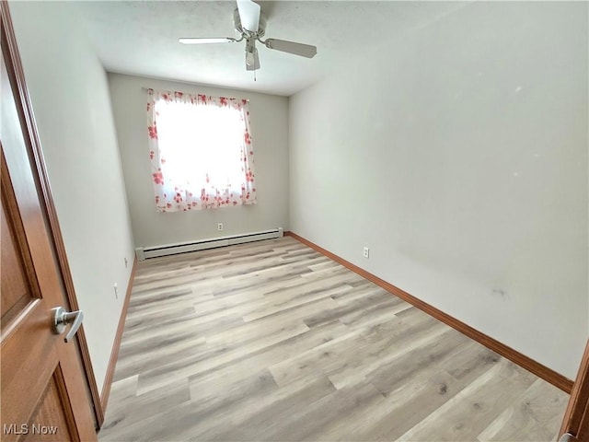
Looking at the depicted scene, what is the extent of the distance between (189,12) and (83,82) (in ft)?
2.83

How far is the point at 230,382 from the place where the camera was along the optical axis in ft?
4.76

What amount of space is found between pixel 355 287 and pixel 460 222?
115cm

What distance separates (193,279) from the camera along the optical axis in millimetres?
2686

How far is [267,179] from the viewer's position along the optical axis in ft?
12.7

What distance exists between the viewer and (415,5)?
63.6 inches

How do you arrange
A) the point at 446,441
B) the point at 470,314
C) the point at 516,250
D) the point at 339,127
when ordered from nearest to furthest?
the point at 446,441
the point at 516,250
the point at 470,314
the point at 339,127

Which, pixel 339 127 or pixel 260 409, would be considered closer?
pixel 260 409

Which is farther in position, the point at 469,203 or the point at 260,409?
the point at 469,203

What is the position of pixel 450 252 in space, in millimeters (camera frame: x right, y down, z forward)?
(1202, 245, 1890)

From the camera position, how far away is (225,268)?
2967mm

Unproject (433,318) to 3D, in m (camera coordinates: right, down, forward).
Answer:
(1.16, 0.80, 2.03)

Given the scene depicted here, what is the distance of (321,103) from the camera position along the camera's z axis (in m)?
3.06

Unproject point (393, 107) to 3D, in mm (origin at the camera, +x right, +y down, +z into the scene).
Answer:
(876, -1007, 2172)

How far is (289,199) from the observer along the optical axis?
410 cm

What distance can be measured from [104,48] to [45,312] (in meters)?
2.54

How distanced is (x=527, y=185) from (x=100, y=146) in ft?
9.83

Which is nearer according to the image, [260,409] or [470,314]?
[260,409]

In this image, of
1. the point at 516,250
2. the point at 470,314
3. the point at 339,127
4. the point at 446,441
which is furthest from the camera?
the point at 339,127

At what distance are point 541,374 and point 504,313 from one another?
355 millimetres

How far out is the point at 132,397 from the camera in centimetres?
135

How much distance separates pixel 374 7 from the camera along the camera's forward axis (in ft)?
5.40

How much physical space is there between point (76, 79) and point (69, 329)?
1584 mm
